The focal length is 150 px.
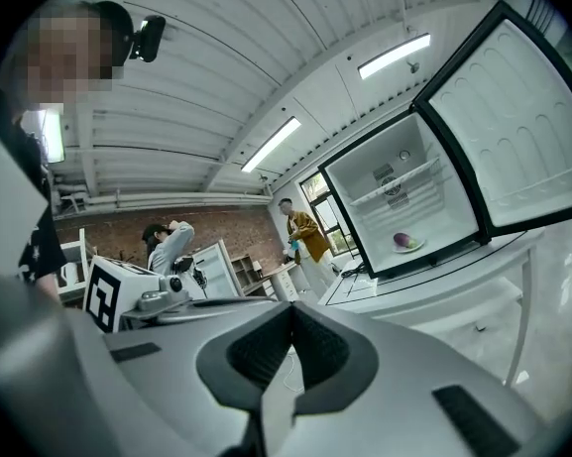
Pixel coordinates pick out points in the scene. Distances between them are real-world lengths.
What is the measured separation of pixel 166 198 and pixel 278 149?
7.560 ft

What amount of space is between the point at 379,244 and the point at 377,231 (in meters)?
0.06

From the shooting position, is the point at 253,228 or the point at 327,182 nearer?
the point at 327,182

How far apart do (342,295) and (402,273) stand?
250 mm

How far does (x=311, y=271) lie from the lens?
2008 mm

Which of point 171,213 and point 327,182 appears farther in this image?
point 171,213

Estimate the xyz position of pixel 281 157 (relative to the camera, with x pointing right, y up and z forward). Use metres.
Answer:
(-0.127, 1.620, 3.223)

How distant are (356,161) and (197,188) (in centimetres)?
328.5

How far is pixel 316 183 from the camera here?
3.65 m

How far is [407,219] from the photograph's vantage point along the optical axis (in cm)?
54.4

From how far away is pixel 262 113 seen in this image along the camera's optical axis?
5.894 ft

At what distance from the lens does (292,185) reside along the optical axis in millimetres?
3967

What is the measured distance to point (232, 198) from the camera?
10.738ft

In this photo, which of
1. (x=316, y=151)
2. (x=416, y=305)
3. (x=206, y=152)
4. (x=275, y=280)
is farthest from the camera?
(x=316, y=151)

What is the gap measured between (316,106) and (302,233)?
218.7cm

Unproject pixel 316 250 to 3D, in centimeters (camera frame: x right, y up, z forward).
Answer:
(40.0, -28.5, 190.5)

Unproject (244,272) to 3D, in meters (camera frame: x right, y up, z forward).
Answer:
(-0.859, -0.887, 2.947)

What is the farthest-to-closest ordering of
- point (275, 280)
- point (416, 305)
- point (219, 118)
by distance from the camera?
point (275, 280) → point (219, 118) → point (416, 305)

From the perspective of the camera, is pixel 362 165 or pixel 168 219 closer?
pixel 362 165

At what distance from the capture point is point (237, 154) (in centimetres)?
232.6

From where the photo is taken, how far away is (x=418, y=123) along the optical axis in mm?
327

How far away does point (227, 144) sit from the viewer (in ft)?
7.42

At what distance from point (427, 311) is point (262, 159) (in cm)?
266.4
